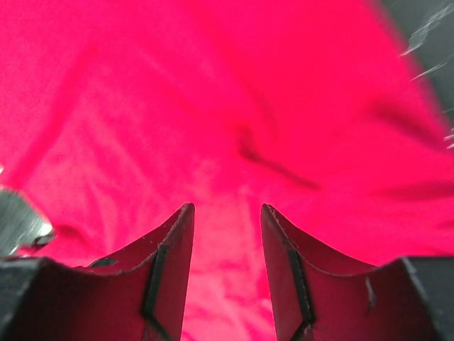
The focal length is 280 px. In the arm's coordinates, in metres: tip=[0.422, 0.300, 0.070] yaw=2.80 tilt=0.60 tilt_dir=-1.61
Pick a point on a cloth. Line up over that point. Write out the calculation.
Cloth: at (144, 108)
Where the gripper would land: (243, 177)
Error right in the picture ≈ -0.074 m
Error up in the picture ≈ 0.049 m
Picture right, in the arm's axes = (cos(yaw), sin(yaw)) = (cos(2.80), sin(2.80)) = (-0.942, 0.335)
Picture up, in the arm's axes = (-sin(yaw), cos(yaw)) = (-0.335, -0.942)
Move = error right × picture right + error up × picture up = -0.074 × (-0.942, 0.335) + 0.049 × (-0.335, -0.942) = (0.053, -0.071) m
Target = tip + move = (0.422, 0.300) + (0.053, -0.071) = (0.475, 0.229) m
Distance to move = √(0.053² + (-0.071)²) = 0.089 m
Lined up before moving (within 0.02 m)? 0.089 ≥ 0.02, so no
